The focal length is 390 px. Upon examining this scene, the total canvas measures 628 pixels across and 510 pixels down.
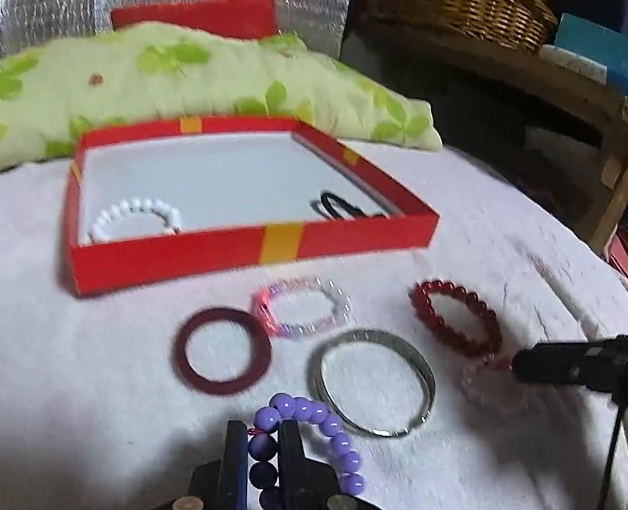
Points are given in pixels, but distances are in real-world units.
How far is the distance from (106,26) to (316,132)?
0.764 m

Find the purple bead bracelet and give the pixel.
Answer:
(323, 442)

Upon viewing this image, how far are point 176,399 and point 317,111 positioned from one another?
45.7 centimetres

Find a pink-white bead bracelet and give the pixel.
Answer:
(304, 308)

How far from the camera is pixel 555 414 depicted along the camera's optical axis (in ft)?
0.623

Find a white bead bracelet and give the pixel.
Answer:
(135, 217)

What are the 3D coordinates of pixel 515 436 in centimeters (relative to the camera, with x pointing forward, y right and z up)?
(17.1, 11.3, -9.0)

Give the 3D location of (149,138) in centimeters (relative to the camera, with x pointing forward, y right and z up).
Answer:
(40.4, -18.3, 14.3)

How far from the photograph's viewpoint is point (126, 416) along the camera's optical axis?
0.452 feet

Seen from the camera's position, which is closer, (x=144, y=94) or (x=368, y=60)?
(x=144, y=94)

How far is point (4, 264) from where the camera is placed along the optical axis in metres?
0.201

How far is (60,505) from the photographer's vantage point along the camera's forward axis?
9.7cm

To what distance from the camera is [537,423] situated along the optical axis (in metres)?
0.181

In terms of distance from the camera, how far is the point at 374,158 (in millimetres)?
515

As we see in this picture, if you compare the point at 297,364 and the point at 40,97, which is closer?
the point at 297,364

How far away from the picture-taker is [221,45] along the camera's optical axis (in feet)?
1.622

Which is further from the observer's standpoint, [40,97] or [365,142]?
[365,142]

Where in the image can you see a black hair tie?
(338, 205)

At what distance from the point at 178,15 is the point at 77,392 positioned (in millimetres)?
959

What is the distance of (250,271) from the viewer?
23.7cm

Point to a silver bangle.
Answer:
(373, 383)

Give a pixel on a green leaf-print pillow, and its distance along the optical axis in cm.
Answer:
(145,86), 39.9 cm

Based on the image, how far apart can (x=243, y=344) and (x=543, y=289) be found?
0.290 meters
